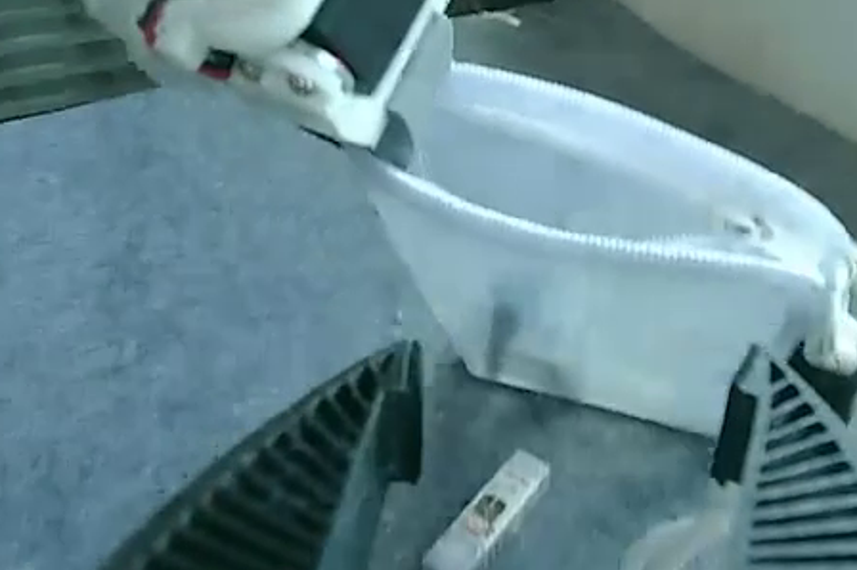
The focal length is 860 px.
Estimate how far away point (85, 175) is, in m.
0.52
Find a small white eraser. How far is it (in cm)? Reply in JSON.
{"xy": [486, 521], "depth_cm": 30.5}
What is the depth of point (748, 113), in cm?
57.8
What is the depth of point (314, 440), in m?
0.10
